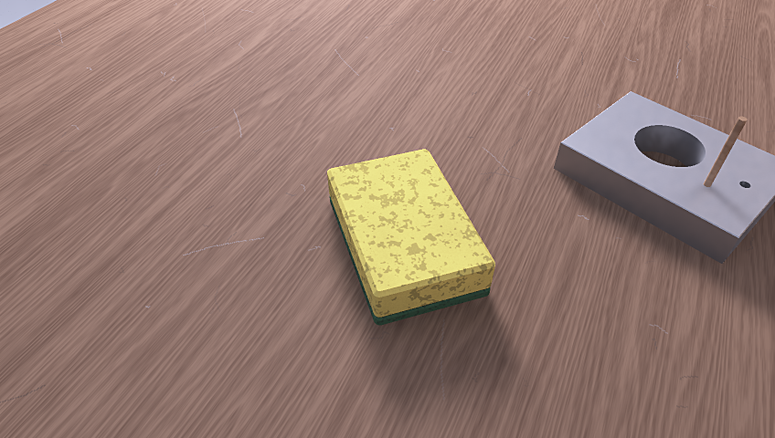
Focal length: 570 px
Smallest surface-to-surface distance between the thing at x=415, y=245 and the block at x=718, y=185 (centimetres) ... 8.1 centimetres
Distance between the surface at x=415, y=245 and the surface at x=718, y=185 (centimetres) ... 18.0 centimetres
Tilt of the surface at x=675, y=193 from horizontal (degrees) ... 0°
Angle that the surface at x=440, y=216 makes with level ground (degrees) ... 0°
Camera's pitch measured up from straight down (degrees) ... 44°
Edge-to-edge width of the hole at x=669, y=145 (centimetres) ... 4.1 centimetres
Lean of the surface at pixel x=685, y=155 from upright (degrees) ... 0°
